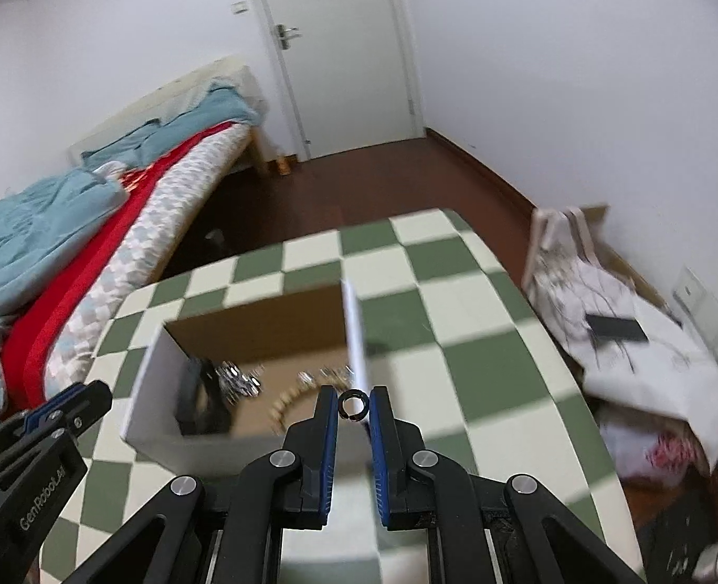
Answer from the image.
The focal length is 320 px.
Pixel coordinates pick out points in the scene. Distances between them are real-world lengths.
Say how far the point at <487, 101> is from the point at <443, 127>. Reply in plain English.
They're about 69.0 centimeters apart.

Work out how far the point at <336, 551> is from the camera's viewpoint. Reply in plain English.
The depth is 16.1 centimeters.

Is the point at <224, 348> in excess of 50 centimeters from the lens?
No.

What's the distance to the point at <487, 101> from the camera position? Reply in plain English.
It's about 118.4 centimeters away.

